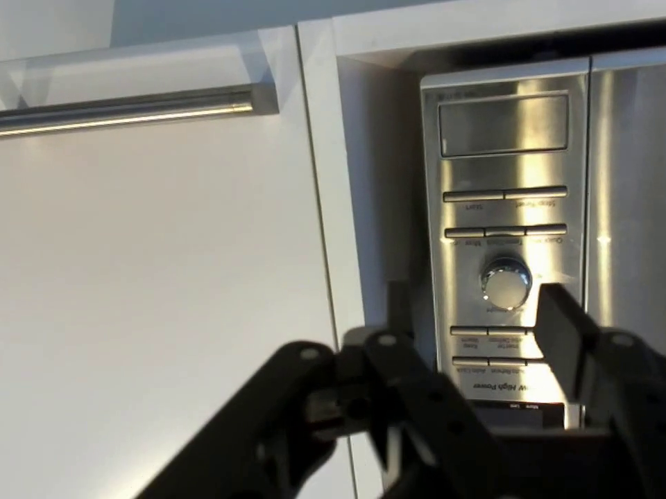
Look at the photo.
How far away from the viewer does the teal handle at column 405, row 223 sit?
not in the image

